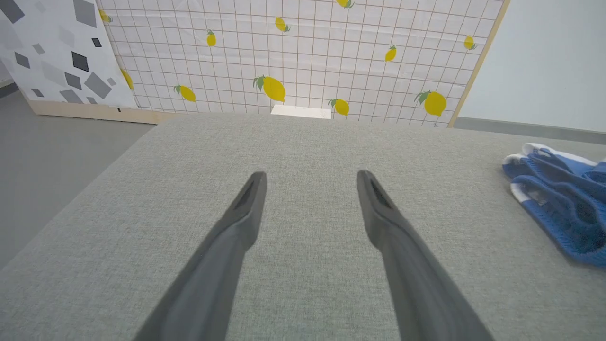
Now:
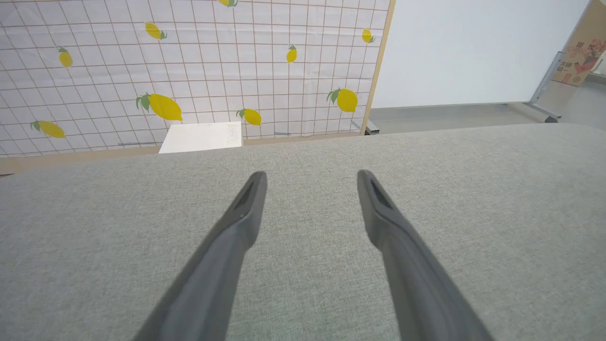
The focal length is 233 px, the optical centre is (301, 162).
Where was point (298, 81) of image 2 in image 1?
[391, 79]
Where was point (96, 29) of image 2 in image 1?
[239, 19]
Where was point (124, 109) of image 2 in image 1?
[243, 86]
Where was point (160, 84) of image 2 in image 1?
[275, 68]
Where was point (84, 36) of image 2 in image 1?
[229, 24]
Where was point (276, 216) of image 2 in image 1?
[393, 162]
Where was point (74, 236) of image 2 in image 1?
[261, 149]
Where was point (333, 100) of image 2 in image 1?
[421, 101]
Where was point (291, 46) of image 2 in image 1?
[392, 46]
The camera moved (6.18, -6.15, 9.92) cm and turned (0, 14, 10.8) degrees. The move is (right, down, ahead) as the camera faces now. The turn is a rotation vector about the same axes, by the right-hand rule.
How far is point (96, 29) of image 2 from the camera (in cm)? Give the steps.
In image 1: (239, 19)
Lens distortion: too large to triangulate
Depth ≈ 54.9 cm
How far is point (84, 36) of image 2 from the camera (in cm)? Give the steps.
In image 1: (229, 24)
Lens distortion: too large to triangulate
Depth ≈ 55.2 cm
